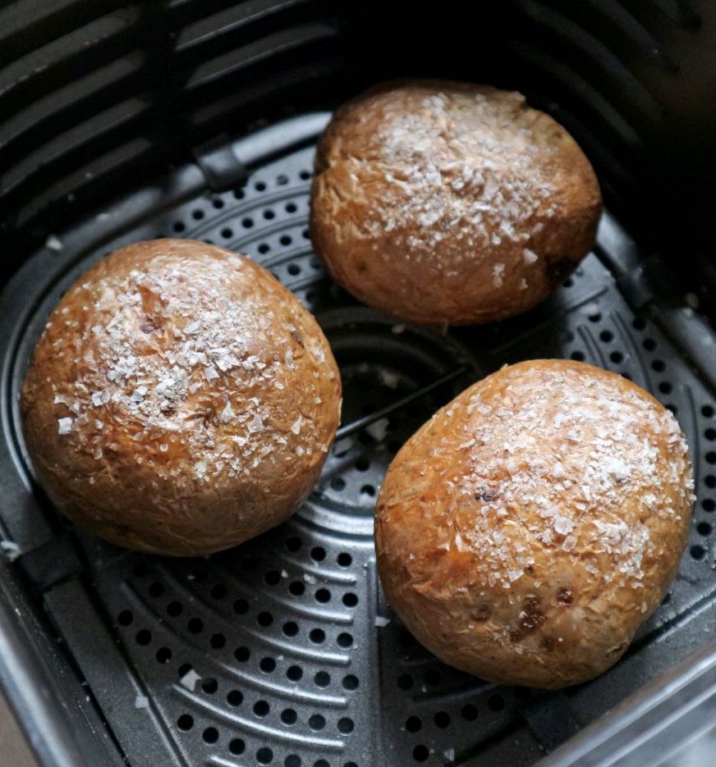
> What's the depth of the browned potato @ [536, 522] in this frame?
A) 18.0 cm
B) 77.2 cm
C) 37.3 cm
D) 8.7 cm
C) 37.3 cm
> I need the width of the browned potato @ [536, 522].
A) 7.6 cm
B) 13.2 cm
A) 7.6 cm
